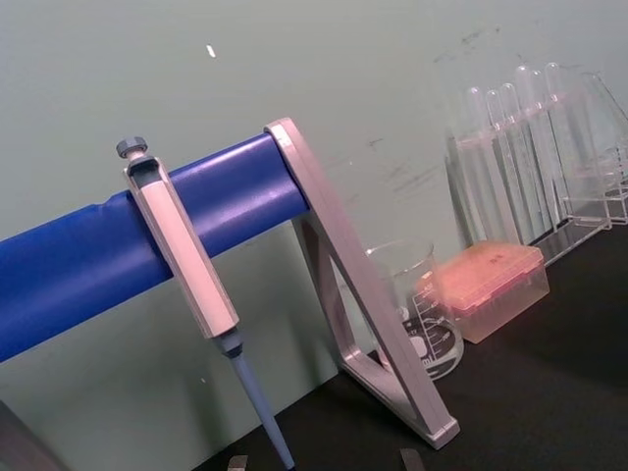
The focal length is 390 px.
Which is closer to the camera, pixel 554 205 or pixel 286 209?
pixel 286 209

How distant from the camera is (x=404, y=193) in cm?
48.8

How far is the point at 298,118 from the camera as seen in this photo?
44.3 centimetres

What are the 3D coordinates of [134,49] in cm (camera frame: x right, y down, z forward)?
(-18.8, -18.7, 39.9)

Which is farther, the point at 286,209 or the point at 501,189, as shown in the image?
the point at 501,189

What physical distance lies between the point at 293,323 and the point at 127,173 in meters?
0.264

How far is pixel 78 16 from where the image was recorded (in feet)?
1.266

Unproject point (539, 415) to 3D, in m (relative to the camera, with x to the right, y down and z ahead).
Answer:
(0.170, 0.141, 0.291)

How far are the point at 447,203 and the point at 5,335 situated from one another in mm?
468

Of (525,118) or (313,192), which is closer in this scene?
(313,192)

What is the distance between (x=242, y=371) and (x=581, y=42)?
681mm

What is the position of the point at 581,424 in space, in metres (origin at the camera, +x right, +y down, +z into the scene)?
(0.188, 0.138, 0.271)

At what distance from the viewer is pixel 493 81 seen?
1.716 ft

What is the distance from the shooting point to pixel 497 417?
12.05 inches

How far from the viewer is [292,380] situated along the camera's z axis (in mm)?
447

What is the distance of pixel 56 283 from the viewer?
247 millimetres

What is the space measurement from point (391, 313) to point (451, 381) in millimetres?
128

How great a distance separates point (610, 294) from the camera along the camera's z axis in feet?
1.256

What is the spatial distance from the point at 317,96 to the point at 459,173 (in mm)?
214

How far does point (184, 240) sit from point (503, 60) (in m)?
0.509

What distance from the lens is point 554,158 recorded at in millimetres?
527
